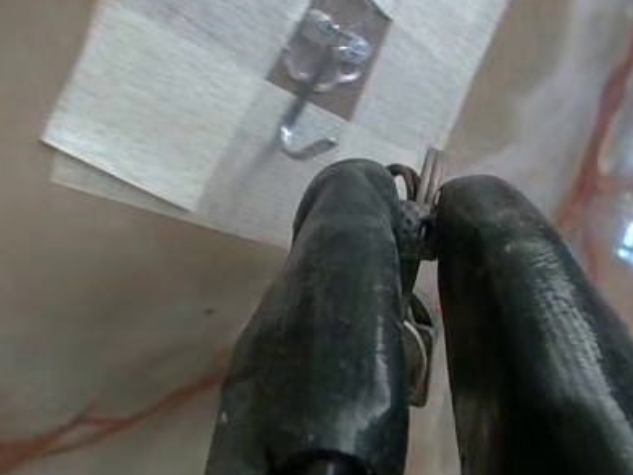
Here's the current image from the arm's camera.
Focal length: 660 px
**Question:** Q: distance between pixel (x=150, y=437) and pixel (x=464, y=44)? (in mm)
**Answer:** roughly 124 millimetres

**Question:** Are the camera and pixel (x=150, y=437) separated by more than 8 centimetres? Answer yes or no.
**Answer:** yes

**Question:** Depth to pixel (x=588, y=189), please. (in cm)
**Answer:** roughly 22.9 centimetres

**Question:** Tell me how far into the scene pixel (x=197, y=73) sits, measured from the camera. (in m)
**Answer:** roughly 0.124 metres

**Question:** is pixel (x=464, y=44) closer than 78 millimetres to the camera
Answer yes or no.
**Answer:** no

